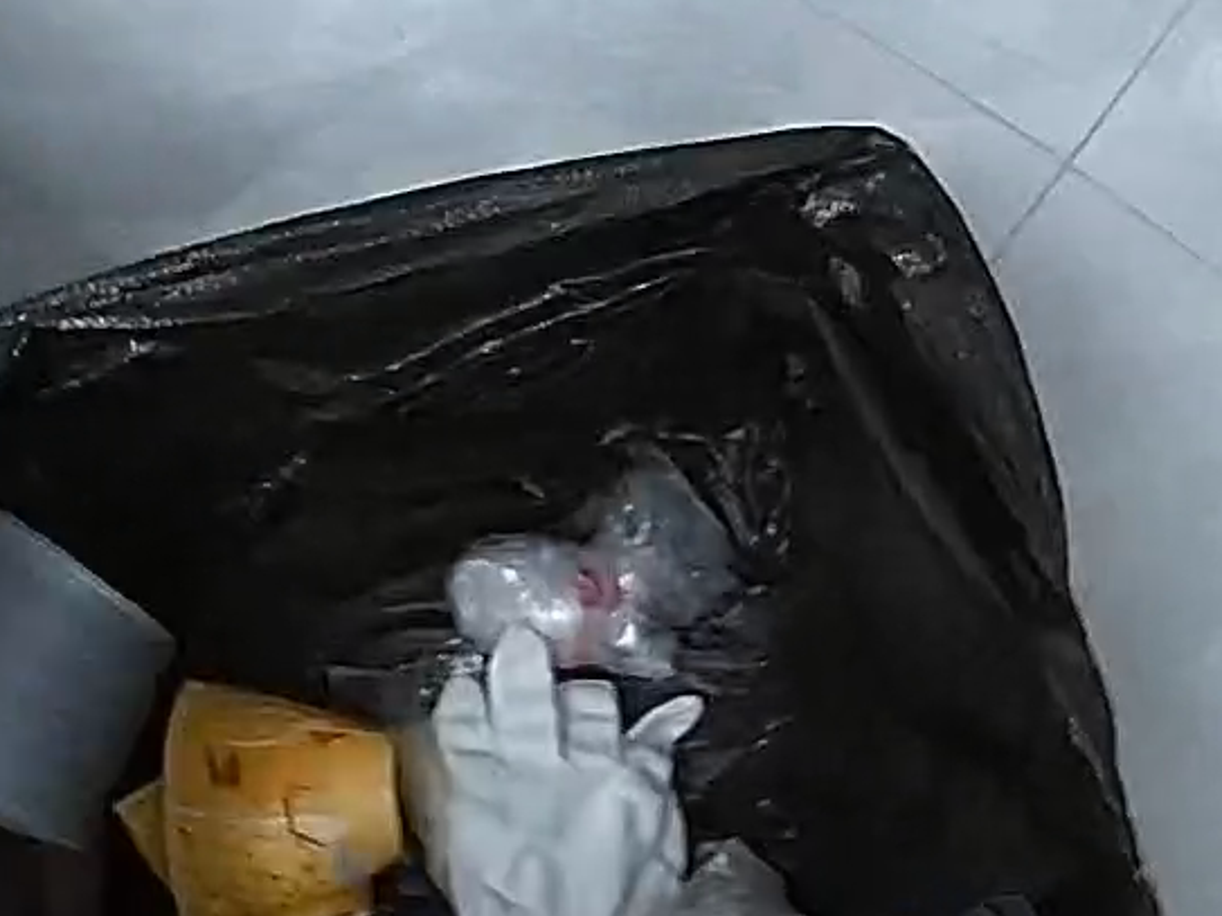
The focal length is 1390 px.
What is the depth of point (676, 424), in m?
0.49
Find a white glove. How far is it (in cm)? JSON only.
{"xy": [547, 815], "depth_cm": 46.2}
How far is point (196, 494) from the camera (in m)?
0.47
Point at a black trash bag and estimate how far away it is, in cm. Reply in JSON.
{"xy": [273, 428], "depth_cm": 45.3}
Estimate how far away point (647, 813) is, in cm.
45.5
